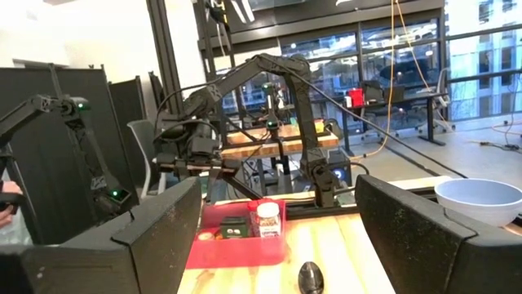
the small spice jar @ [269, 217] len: 7cm
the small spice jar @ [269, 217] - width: 4cm
